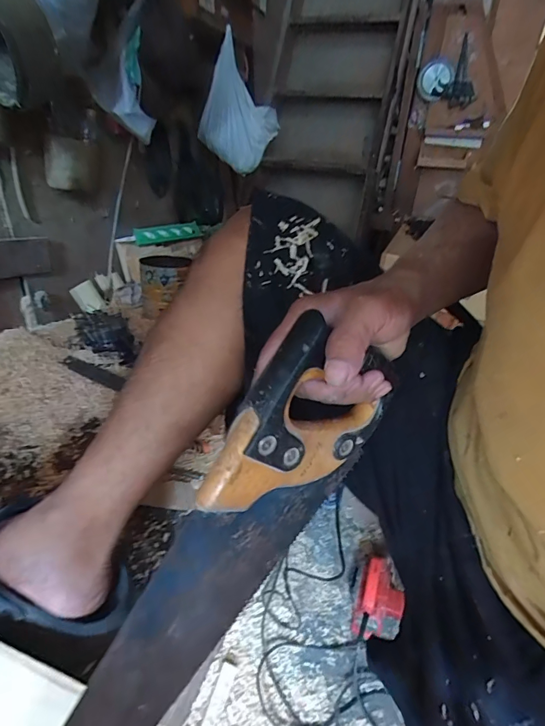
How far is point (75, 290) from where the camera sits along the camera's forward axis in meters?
1.331

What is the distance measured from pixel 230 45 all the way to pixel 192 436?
1.334m

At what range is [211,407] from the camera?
413 millimetres

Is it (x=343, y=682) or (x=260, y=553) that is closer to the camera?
(x=260, y=553)

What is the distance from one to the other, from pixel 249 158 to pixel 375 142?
40.34 inches

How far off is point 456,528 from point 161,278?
2.680ft

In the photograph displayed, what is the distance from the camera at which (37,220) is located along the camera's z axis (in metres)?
1.247

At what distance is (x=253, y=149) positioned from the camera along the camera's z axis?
1362 mm

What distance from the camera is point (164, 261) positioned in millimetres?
1067

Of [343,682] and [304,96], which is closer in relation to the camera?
[343,682]

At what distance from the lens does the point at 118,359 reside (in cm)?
84.3

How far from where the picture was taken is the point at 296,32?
1.974 m

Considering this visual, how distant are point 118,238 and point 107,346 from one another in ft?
2.575

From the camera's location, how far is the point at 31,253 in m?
1.279

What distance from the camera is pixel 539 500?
25.5cm

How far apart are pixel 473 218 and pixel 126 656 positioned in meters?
0.424

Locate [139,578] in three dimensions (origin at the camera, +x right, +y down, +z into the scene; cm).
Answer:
(-15.4, 24.9, 46.9)

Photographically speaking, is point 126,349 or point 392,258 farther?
point 392,258

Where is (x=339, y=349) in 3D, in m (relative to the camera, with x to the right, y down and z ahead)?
(0.041, -0.008, 0.247)

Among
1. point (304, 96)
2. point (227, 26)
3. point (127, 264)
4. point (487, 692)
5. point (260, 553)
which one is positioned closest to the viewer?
point (260, 553)

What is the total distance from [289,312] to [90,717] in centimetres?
28.0

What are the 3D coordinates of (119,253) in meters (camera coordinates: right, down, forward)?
(-0.545, -0.389, 1.443)

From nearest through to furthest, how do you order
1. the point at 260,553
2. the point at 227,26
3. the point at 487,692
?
the point at 260,553, the point at 487,692, the point at 227,26
